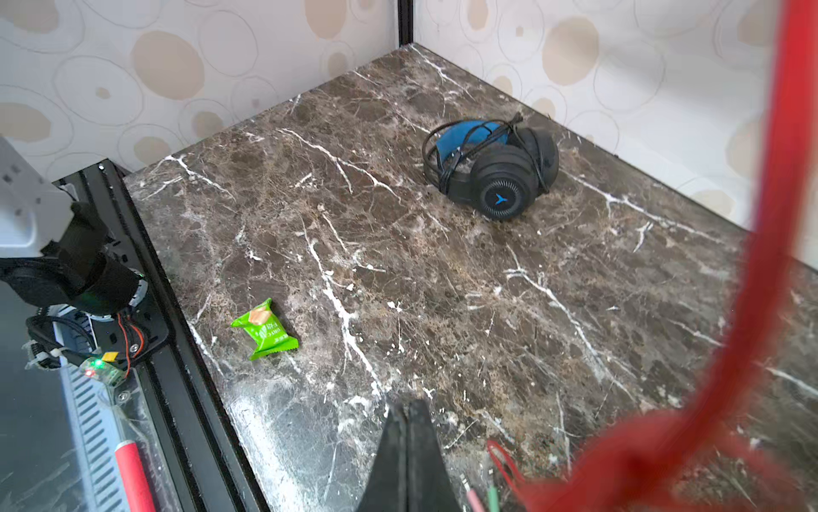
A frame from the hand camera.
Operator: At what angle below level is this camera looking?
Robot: 58°.
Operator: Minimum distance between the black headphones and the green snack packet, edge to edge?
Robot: 27.8 centimeters.
